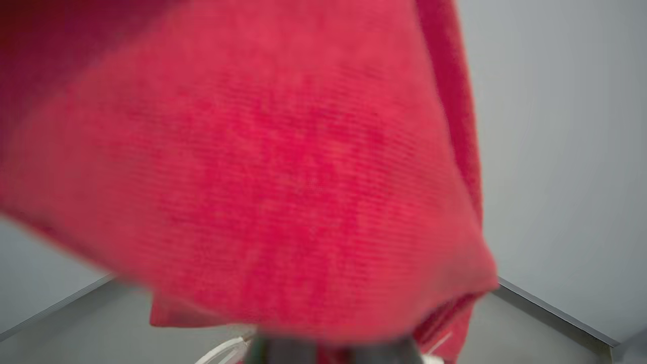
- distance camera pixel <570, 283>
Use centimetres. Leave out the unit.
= 48.9
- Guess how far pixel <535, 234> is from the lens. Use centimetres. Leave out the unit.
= 49.8
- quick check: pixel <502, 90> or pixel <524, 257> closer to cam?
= pixel <502, 90>
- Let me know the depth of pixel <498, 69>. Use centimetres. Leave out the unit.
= 43.0
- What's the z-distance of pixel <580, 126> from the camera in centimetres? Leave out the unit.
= 39.2
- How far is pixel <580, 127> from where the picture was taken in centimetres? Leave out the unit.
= 39.3
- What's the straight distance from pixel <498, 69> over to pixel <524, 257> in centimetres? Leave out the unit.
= 39.8
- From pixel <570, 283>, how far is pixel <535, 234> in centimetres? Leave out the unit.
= 12.7
